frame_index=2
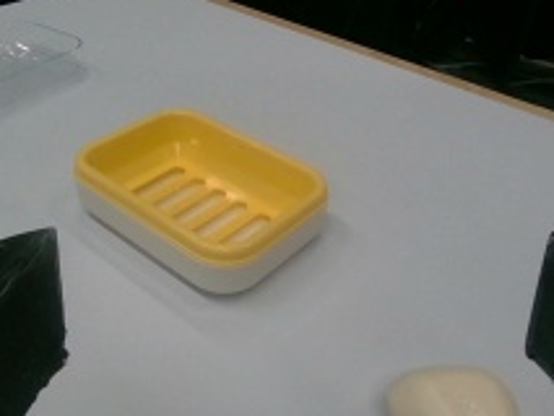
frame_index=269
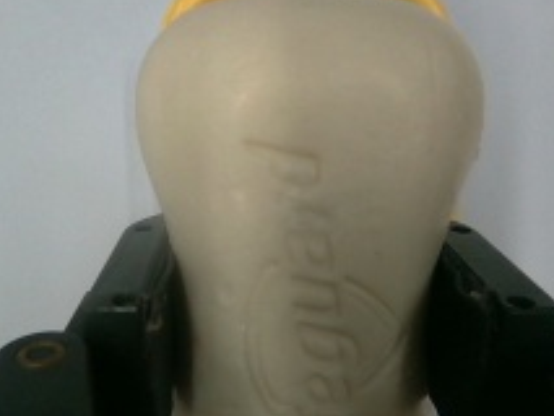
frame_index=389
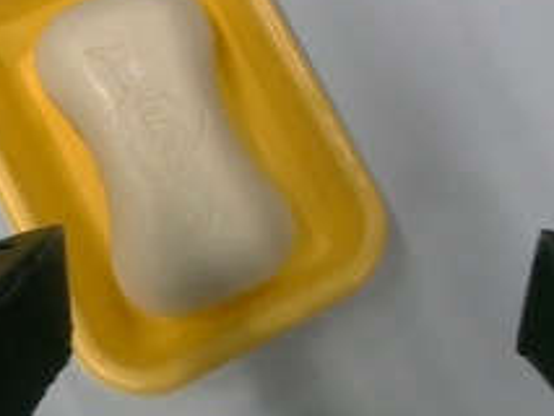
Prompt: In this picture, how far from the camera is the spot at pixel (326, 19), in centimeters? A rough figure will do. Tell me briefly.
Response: 20 cm, roughly.

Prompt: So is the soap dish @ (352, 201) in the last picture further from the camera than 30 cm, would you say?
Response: no

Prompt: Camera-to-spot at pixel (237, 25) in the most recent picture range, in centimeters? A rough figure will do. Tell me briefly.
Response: Depth: 17 cm.

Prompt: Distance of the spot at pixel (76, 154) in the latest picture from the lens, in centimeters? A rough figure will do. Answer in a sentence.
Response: It's about 17 cm away.

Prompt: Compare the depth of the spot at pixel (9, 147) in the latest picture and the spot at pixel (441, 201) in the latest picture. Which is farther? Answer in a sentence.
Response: The spot at pixel (441, 201) in the latest picture lies farther out.

